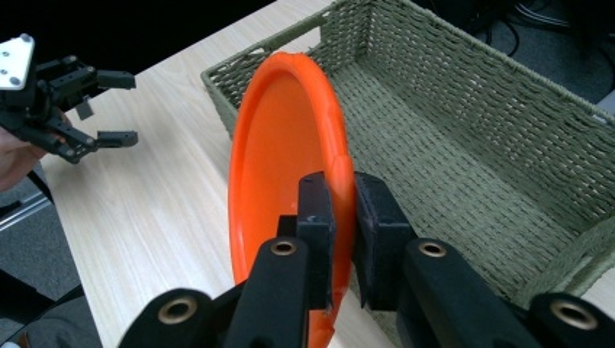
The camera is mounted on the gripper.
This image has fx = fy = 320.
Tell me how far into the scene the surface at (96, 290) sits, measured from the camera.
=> 37.3 centimeters
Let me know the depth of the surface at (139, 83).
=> 54.6 centimeters
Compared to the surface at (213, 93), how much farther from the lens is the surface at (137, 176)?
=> 9.2 centimeters
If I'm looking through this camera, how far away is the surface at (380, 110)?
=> 45.3 centimeters
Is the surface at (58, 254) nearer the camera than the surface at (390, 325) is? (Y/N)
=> N
